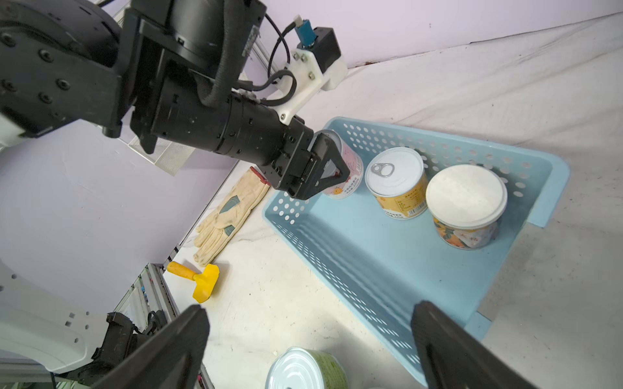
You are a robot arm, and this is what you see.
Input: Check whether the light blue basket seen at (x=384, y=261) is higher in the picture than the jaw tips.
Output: yep
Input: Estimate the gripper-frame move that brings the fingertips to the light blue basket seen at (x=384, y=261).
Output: 103 mm right, 128 mm down and 166 mm forward
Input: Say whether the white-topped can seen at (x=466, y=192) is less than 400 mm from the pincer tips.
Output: yep
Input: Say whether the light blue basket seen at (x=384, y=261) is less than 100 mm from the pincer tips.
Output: nope
